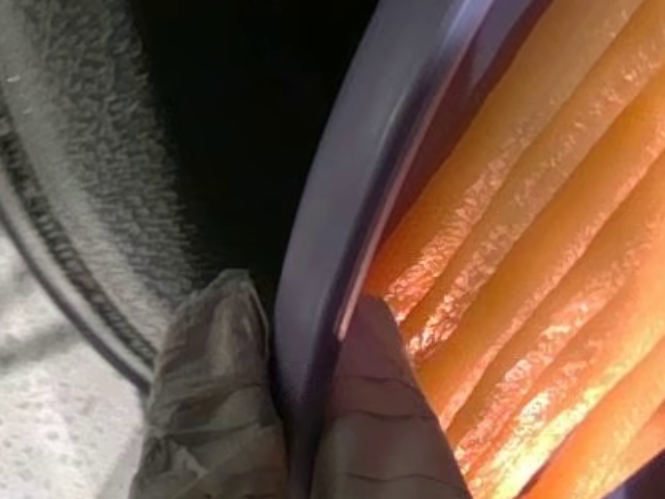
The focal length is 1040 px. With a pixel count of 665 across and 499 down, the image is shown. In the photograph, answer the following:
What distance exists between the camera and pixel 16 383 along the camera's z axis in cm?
24.8

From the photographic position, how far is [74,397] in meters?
0.261

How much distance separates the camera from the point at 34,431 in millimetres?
258

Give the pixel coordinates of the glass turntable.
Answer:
(51, 111)

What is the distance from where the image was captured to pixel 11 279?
23.4 cm

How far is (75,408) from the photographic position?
0.264 metres
